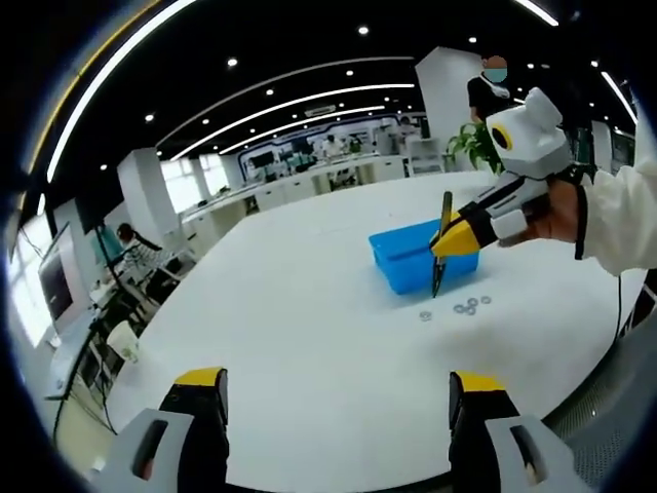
What is the depth value of the tweezers at (438,272)? Answer: 22.1 centimetres.
Which one is more distant from the lens: the spot at (229,292) or the spot at (456,217)? Answer: The spot at (229,292).
distance the spot at (299,237) and the tweezers at (438,272) Answer: 46.0 centimetres.
Range to the spot at (299,237)? Answer: 60.9 centimetres.
